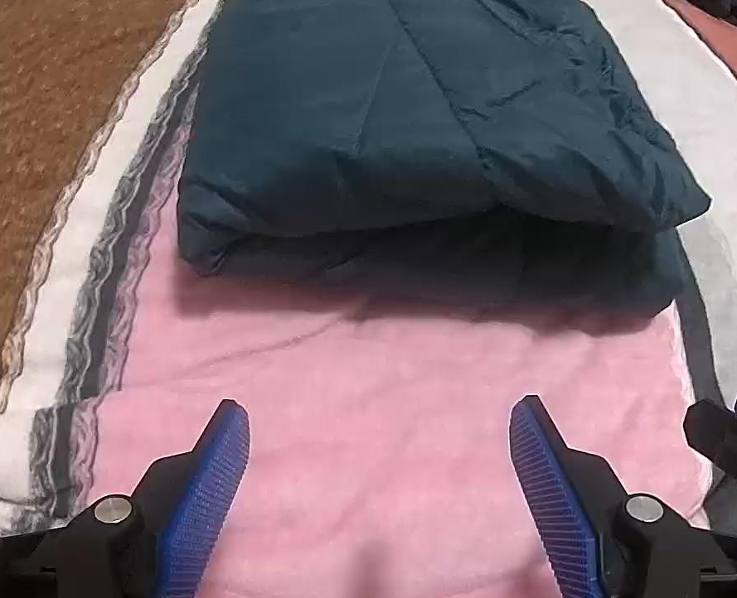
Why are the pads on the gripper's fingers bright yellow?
They're blue, not yellow.
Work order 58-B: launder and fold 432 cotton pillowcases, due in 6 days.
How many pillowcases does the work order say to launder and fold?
The work order says to launder and fold 432 pillowcases.
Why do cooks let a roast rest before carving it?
So it keeps more of its juices.
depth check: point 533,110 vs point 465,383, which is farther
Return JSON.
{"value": "point 465,383"}
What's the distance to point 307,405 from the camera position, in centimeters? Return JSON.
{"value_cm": 23.2}
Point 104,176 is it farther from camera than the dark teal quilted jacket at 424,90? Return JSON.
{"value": true}
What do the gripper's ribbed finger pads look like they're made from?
They look like they're made of a flexible plastic or rubber.
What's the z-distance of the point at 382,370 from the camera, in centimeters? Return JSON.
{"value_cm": 24.8}
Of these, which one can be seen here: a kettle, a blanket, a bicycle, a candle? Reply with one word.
Blanket
